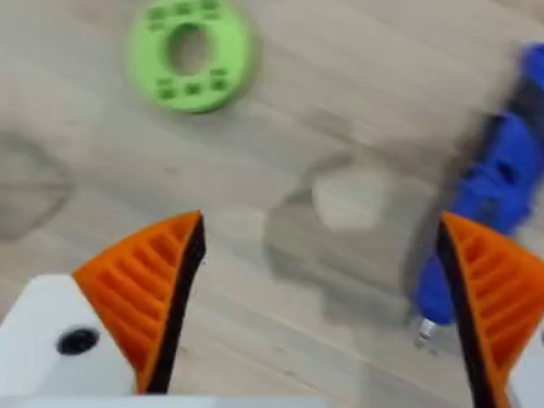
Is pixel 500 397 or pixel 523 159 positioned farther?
pixel 523 159

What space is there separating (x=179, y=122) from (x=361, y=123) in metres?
0.139

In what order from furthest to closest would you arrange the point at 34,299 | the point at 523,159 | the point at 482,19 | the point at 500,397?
the point at 482,19 > the point at 523,159 > the point at 34,299 > the point at 500,397

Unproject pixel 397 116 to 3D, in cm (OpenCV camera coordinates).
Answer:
(9.4, -6.5, 38.0)

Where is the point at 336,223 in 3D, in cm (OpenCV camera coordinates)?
(5.0, 1.5, 39.6)

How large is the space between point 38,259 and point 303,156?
23.1cm

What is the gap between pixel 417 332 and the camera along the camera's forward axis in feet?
1.312

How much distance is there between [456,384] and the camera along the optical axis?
1.317ft

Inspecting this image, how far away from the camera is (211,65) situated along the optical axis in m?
0.373

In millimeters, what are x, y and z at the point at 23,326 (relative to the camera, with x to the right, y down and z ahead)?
(-61, 30, 133)

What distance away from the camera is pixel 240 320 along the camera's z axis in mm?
417

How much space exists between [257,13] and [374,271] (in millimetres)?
214

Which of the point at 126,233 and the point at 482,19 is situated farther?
the point at 126,233

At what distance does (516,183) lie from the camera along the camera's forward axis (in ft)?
1.109

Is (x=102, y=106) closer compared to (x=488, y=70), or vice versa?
(x=488, y=70)

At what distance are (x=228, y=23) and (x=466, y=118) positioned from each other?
7.31 inches

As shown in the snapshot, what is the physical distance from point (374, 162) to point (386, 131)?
0.97 inches

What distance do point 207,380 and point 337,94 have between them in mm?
251

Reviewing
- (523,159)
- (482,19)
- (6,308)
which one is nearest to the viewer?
(523,159)

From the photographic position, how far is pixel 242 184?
1.319ft

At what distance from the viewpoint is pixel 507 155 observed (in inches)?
13.24

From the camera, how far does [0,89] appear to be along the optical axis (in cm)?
41.8

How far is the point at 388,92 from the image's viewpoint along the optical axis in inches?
14.88
